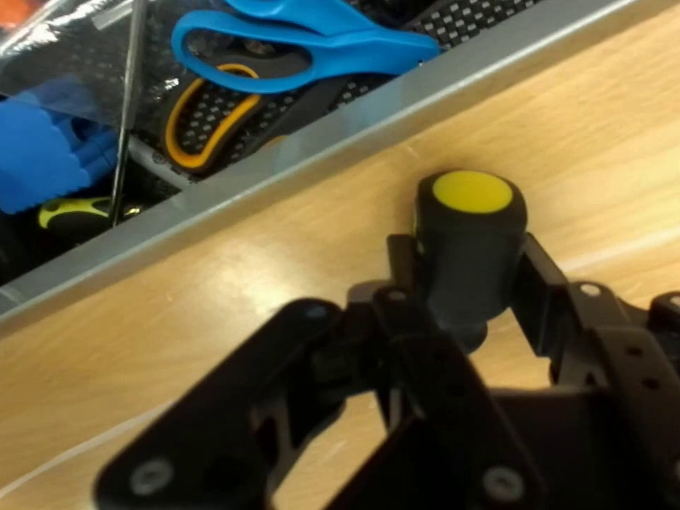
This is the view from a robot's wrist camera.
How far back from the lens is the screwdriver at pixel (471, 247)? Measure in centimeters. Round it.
Estimated at 14 cm.

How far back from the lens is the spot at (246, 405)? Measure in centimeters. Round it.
Estimated at 9 cm.

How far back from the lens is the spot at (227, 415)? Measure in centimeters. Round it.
Estimated at 9 cm.

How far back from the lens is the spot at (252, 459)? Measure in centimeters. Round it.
Estimated at 8 cm.

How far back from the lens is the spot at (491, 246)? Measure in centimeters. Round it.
Estimated at 14 cm.

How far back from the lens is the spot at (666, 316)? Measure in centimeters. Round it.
Estimated at 11 cm.

